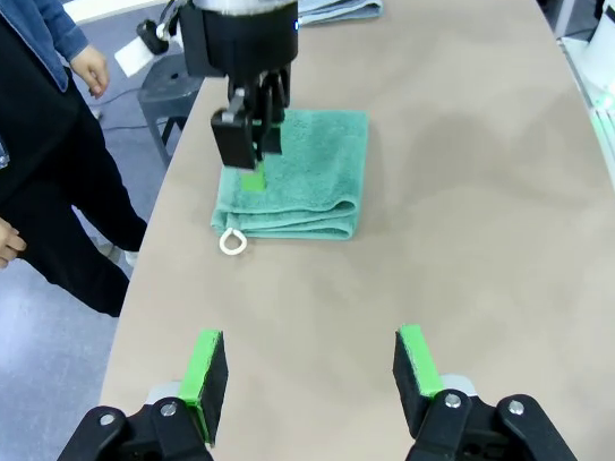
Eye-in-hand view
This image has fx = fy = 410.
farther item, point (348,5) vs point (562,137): point (348,5)
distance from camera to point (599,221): 41.3 cm
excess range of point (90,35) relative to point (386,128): 198.6 cm
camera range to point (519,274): 39.8 cm
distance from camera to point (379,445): 33.8 cm
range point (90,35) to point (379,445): 318.6 cm
